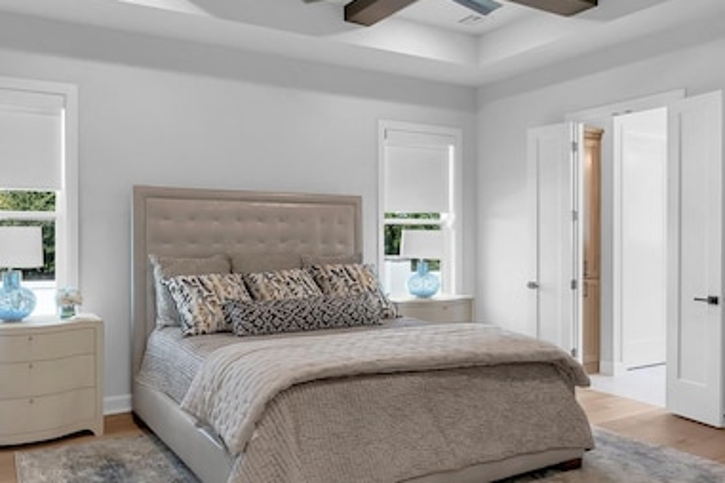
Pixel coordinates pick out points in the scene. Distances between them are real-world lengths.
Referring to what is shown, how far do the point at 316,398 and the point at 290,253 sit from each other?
7.41ft

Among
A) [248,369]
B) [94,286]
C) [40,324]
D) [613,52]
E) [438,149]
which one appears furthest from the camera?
[438,149]

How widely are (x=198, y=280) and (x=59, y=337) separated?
2.95 ft

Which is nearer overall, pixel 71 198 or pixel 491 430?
pixel 491 430

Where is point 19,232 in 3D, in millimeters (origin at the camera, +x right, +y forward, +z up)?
(-2080, 3412, 51)

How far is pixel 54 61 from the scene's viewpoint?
12.5ft

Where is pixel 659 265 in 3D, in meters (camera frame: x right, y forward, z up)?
(2.90, 6.42, -0.24)

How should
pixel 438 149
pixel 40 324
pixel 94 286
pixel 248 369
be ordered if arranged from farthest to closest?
pixel 438 149 → pixel 94 286 → pixel 40 324 → pixel 248 369

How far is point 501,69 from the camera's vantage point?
548 centimetres

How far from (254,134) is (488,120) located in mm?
2432

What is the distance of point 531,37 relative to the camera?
196 inches

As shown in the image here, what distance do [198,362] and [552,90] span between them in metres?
3.90

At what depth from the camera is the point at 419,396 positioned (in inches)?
108

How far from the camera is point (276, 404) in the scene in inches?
92.4

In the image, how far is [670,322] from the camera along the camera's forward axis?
176 inches

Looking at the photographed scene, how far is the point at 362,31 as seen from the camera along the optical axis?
4652 millimetres

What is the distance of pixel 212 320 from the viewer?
3569mm

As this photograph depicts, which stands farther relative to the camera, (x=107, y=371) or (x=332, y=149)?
(x=332, y=149)

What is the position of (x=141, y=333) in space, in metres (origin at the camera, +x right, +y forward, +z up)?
(-1.50, 3.91, -0.63)

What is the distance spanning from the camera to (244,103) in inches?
182

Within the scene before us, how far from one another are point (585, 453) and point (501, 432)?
2.64 ft

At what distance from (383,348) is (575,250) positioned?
2.86 meters

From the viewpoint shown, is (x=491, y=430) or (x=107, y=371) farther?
(x=107, y=371)
